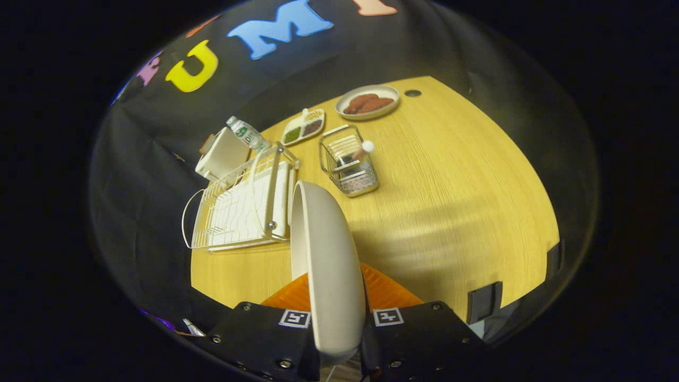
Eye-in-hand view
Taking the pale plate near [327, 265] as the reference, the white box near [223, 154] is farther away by 374 mm.
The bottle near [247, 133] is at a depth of 455 mm.
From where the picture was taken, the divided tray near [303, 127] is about 497 mm away.
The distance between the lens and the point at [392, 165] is 314 mm.
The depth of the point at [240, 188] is 489 mm.
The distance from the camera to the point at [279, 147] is 366 mm.
